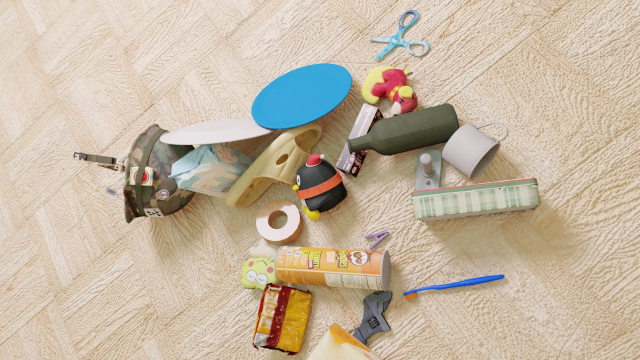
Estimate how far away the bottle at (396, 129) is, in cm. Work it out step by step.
Edge pixels: (348, 147), (458, 119)
Real size parallel to the image plane ≈ 21.7 cm
Size in pixels = √((458 − 348)² + (147 − 119)²) = 114 px
Focal length ≈ 460 px
Distance = focal length × real size / size in pixels = 460 × 21.7 / 114 = 87.6 cm
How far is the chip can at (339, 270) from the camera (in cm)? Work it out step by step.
Edge pixels: (274, 266), (391, 272)
Real size parallel to the image plane ≈ 22.7 cm
Size in pixels = √((391 − 274)² + (272 − 266)²) = 117 px
Distance = focal length × real size / size in pixels = 460 × 22.7 / 117 = 89.2 cm
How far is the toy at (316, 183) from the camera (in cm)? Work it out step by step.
Edge pixels: (302, 165), (333, 207)
Real size parallel to the image plane ≈ 10.6 cm
Size in pixels = √((333 − 302)² + (207 − 165)²) = 52 px
Distance = focal length × real size / size in pixels = 460 × 10.6 / 52 = 93.8 cm
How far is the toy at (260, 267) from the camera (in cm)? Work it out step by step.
Edge pixels: (261, 238), (261, 289)
Real size parallel to the image plane ≈ 10.7 cm
Size in pixels = 289 − 238 = 51 px
Distance = focal length × real size / size in pixels = 460 × 10.7 / 51 = 96.5 cm
